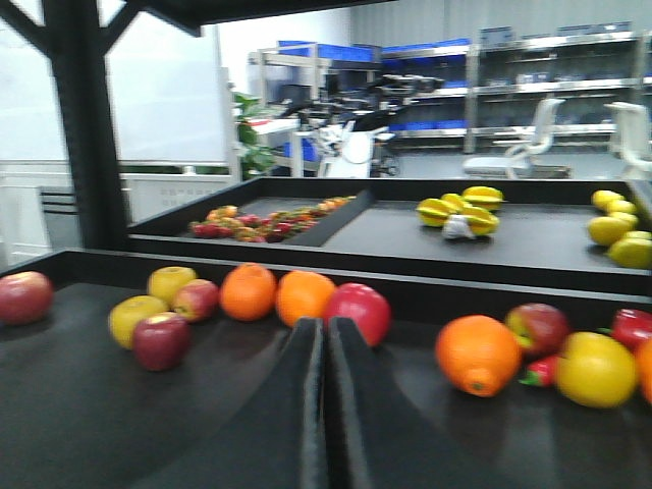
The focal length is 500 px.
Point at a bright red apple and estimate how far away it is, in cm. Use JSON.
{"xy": [357, 301], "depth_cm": 68.3}
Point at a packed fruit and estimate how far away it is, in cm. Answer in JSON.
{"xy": [225, 221], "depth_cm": 125.5}
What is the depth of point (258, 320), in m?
0.802
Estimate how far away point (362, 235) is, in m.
1.234
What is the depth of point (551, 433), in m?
0.533
